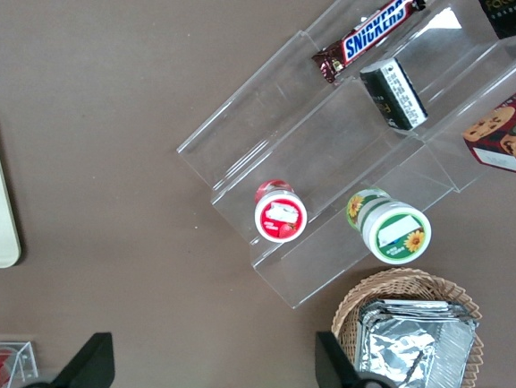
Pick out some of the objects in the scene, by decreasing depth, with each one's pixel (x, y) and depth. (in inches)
- Snickers chocolate bar: [335, 57], 17.1 in
- white red-lidded container: [281, 216], 14.3 in
- white green-lidded container: [396, 232], 11.8 in

